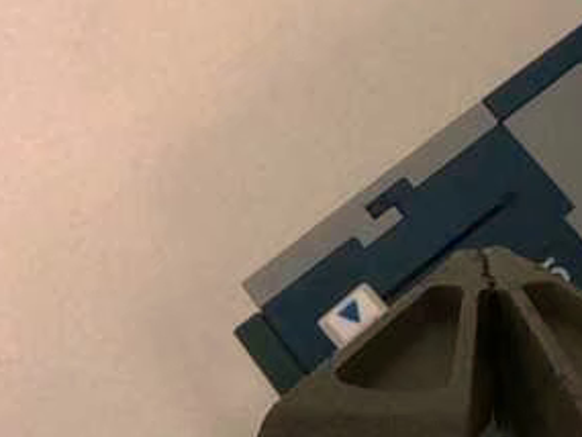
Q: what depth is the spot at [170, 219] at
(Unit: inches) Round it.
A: About 15 inches from the camera.
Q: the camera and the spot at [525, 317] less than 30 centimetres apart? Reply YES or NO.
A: YES.
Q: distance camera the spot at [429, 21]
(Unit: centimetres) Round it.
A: It's 40 centimetres away.
